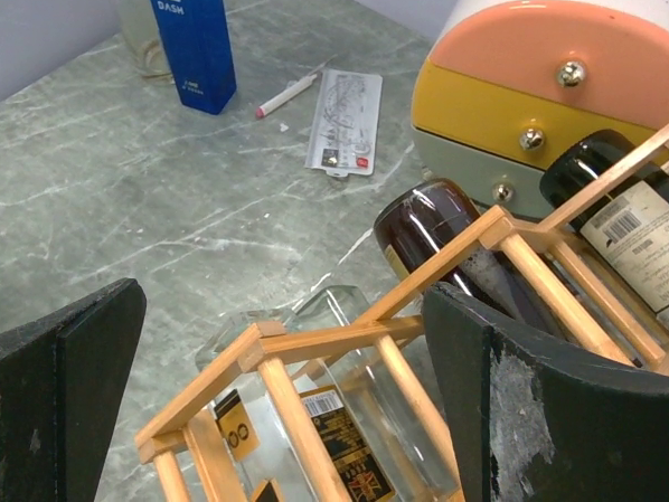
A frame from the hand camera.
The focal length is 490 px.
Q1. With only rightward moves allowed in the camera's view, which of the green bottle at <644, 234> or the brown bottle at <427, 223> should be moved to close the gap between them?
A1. the brown bottle

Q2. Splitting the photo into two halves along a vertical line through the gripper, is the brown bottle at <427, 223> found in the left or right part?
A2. right

